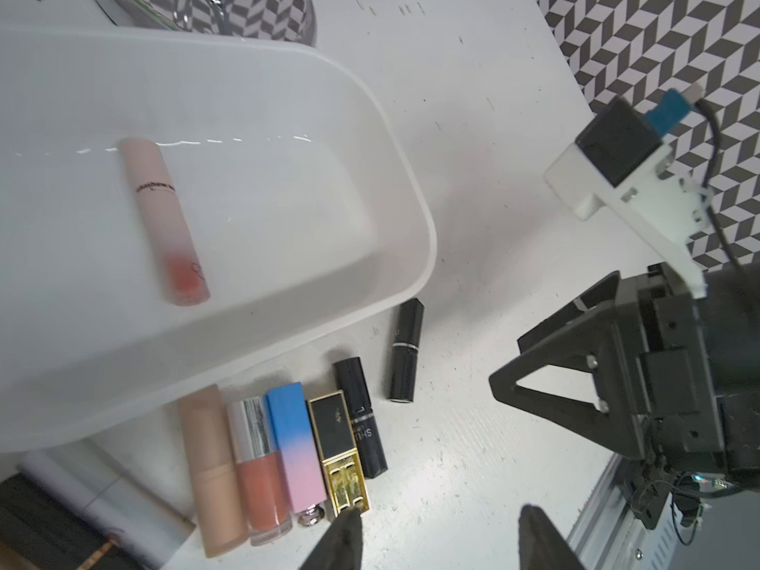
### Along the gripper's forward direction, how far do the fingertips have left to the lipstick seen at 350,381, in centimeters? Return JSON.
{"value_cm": 13.4}

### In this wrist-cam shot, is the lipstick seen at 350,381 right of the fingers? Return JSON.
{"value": false}

